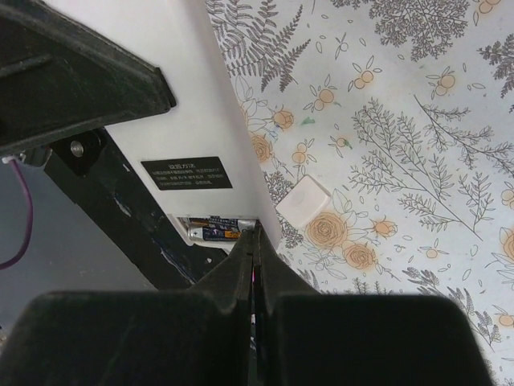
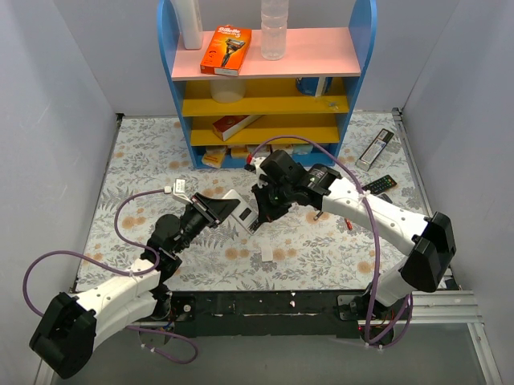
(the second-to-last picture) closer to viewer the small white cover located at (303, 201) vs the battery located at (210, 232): the battery
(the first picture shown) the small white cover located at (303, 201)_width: 0.034 m
